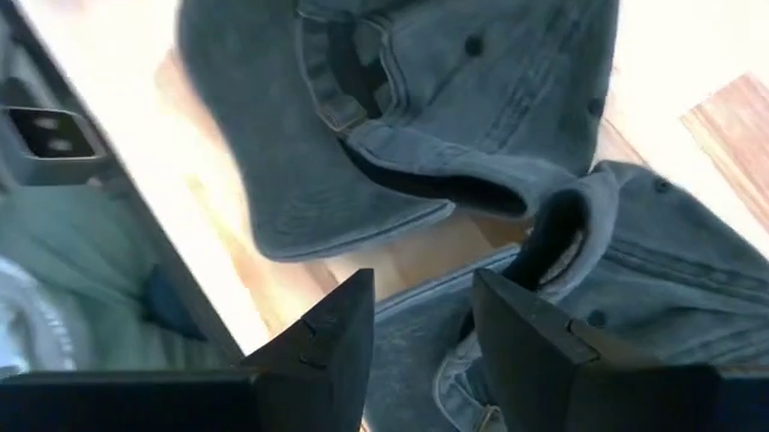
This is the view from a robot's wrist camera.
> Vertical offset of the hat located at x=399, y=108 w.r.t. gripper axis, tool frame. [mm] Answer in a sentence.
Viewed through the wrist-mounted camera, the hat located at x=399, y=108 is displaced vertically from the gripper's boresight by 37 millimeters up.
> how far is the cloth located at x=661, y=280 away from the gripper tips
[mm] Answer in a sentence.
The cloth located at x=661, y=280 sits 127 millimeters from the gripper's fingertips.
> Compute the depth of the hat located at x=399, y=108 in camera coordinates. [mm] Answer in a sentence.
Measured from the camera, the hat located at x=399, y=108 is 196 millimeters away.
